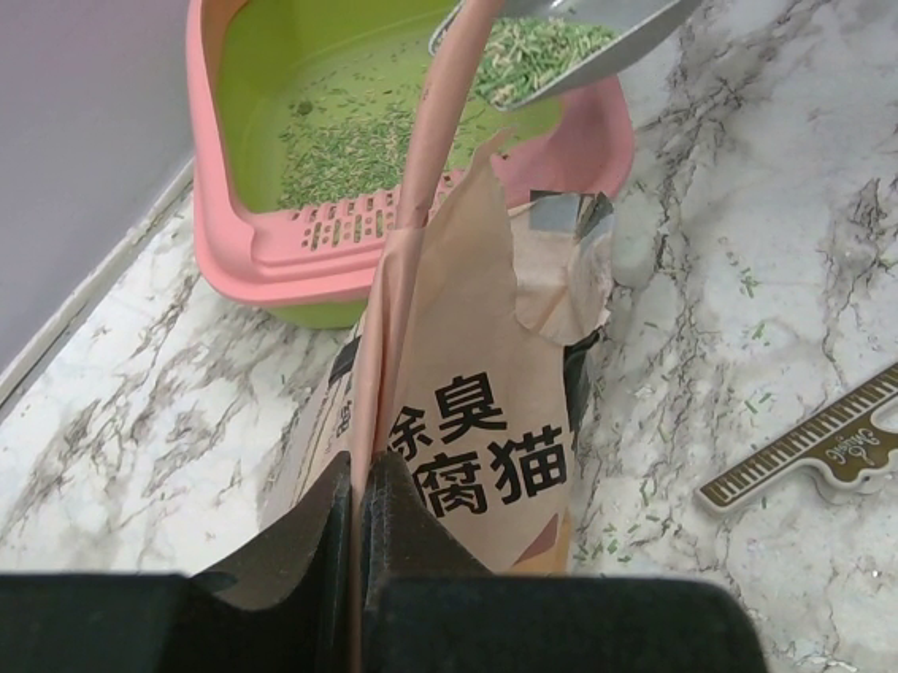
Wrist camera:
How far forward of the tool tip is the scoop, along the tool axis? The scoop: 19.4 cm.
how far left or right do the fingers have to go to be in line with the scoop Approximately 11.3 cm right.
